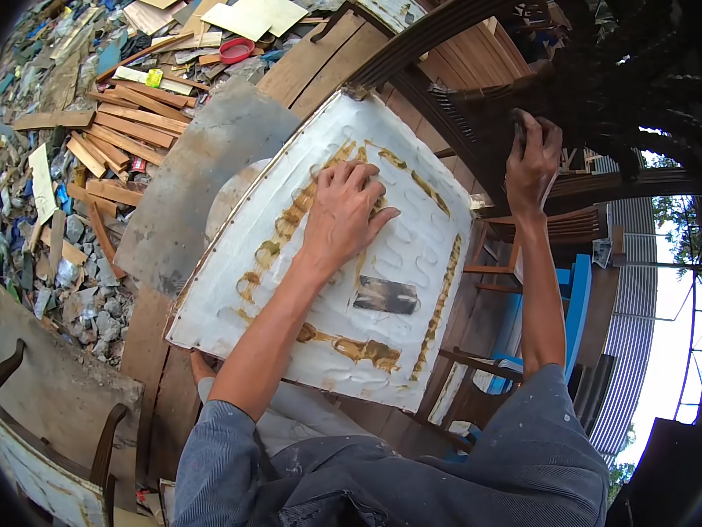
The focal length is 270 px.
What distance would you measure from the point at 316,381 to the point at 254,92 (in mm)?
779

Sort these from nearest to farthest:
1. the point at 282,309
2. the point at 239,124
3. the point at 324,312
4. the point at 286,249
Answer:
the point at 282,309
the point at 286,249
the point at 324,312
the point at 239,124

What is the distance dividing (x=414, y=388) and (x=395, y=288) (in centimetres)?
22.7

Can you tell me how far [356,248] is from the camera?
336 millimetres

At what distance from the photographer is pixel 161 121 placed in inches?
34.69

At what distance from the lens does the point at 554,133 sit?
23.4 cm

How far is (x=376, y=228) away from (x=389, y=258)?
0.240 feet

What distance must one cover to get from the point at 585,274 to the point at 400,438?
2244 mm

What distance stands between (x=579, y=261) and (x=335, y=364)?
109.50 inches

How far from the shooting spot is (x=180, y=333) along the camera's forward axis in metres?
0.27

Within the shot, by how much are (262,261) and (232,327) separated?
91mm

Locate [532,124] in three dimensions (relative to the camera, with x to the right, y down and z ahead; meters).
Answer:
(0.218, -0.168, 0.240)

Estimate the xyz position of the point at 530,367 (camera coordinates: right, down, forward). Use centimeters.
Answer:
(25.7, 15.3, 30.6)

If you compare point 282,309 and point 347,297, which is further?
point 347,297

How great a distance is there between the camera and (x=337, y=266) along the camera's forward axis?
0.33 metres

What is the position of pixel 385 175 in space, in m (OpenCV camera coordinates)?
(0.053, -0.137, 0.404)

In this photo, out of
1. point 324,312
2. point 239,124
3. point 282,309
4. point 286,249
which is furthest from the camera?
point 239,124

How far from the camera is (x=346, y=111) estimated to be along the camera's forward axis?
374 millimetres

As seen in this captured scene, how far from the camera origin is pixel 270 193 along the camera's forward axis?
0.33 meters

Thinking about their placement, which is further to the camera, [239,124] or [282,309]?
[239,124]

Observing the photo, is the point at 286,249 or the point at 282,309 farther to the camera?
the point at 286,249

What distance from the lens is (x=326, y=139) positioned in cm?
35.5

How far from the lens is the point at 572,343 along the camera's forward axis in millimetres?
1739
